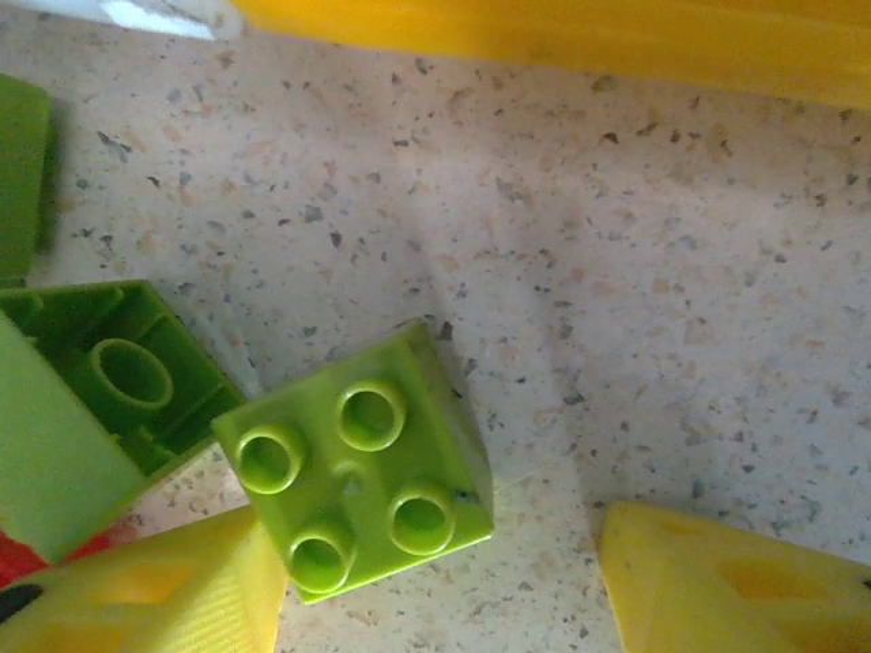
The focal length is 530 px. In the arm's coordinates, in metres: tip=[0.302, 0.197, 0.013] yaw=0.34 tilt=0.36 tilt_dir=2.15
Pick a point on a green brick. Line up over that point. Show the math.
Green brick: at (358, 461)
Going straight down, the gripper lands at: (445, 529)
Offset right in the image ≈ -0.010 m
Offset up in the image ≈ 0.019 m
Image right, in the arm's axes = (cos(yaw), sin(yaw)) = (cos(0.34), sin(0.34)) = (0.943, 0.333)
Image up, in the arm's axes = (-sin(yaw), cos(yaw)) = (-0.333, 0.943)
Move = offset right × image right + offset up × image up = -0.010 × (0.943, 0.333) + 0.019 × (-0.333, 0.943) = (-0.016, 0.015) m
Goal = tip + move = (0.302, 0.197) + (-0.016, 0.015) = (0.286, 0.212) m
Length of the move = √((-0.016)² + 0.015²) = 0.022 m
Lined up already (within 0.02 m)? 0.022 ≥ 0.02, so no
